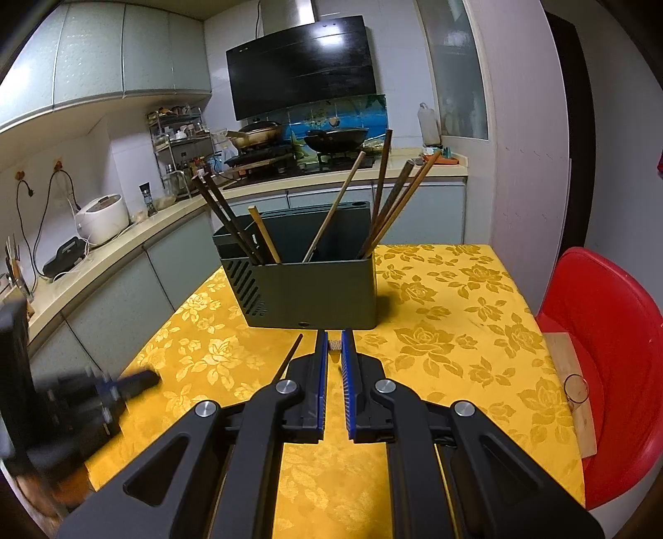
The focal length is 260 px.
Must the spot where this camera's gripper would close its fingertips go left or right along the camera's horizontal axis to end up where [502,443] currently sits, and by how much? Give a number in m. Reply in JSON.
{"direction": "right", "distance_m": 0.045}

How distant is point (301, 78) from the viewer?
1.09 metres

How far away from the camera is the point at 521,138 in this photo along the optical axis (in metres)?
0.51

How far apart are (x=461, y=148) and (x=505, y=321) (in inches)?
34.09

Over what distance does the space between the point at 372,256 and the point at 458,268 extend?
249 millimetres

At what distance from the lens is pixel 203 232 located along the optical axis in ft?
3.72

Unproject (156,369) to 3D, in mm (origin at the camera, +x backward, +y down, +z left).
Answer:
(-329, 155, 287)

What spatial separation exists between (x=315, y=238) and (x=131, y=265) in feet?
2.62

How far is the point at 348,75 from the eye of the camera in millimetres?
1051

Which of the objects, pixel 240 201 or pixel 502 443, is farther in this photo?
pixel 240 201

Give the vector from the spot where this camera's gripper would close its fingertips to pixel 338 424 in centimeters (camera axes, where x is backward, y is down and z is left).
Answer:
(-10.9, 12.1, -0.7)

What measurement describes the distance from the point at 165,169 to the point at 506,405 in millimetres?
1736

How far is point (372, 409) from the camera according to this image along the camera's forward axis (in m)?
0.07

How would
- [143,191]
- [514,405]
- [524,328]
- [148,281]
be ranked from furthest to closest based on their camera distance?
[143,191] → [148,281] → [524,328] → [514,405]

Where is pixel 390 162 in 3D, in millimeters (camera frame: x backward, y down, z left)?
(-1082, -525, -275)

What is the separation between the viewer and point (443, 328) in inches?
13.00

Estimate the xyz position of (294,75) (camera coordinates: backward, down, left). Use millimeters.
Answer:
(-1084, -1109, 199)

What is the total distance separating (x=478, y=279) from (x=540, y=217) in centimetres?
51.4

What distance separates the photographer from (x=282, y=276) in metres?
0.33

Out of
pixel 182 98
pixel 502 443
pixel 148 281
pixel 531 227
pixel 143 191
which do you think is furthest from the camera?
pixel 182 98

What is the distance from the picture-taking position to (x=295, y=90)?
113.9 cm

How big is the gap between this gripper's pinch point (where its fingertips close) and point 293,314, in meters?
0.24

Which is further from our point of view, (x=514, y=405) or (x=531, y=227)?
(x=531, y=227)

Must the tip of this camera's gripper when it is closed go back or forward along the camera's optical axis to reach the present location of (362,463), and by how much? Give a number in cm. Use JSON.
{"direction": "forward", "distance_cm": 6.5}

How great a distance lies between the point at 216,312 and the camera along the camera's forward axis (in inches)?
17.61

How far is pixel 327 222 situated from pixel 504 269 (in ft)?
1.20

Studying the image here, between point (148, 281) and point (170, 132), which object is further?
point (170, 132)
